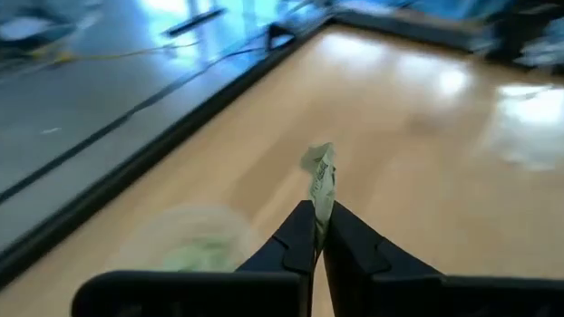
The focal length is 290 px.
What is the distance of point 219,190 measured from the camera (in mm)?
334

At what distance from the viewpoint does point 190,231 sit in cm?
24.8

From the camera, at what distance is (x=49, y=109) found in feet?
6.182

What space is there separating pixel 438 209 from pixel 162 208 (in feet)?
0.982

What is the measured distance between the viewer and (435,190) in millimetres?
338

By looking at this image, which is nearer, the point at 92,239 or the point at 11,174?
the point at 92,239

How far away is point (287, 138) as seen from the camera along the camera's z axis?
1.311 feet

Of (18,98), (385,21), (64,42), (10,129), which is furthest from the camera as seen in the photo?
(64,42)

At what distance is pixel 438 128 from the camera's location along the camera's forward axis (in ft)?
1.374

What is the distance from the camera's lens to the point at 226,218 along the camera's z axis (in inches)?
9.93

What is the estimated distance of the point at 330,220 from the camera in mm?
87

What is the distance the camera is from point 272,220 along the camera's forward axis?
1.006 ft

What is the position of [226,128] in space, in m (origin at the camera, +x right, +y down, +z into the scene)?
(-0.078, -0.042, 0.412)

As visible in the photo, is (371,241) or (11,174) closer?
(371,241)

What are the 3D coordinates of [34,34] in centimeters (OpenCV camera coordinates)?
(-207.3, -103.8, 245.3)

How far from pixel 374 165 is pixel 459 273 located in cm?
14.6

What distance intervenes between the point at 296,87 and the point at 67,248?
37.5 cm

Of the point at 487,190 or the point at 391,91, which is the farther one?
the point at 391,91

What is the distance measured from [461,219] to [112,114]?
6.613 ft

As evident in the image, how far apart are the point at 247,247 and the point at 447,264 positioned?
0.189 meters

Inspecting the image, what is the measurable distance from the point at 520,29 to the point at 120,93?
2.160 metres

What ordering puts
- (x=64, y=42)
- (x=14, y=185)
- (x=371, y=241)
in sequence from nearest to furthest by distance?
(x=371, y=241)
(x=14, y=185)
(x=64, y=42)

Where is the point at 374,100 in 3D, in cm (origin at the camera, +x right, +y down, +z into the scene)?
(14.5, -9.1, 46.6)
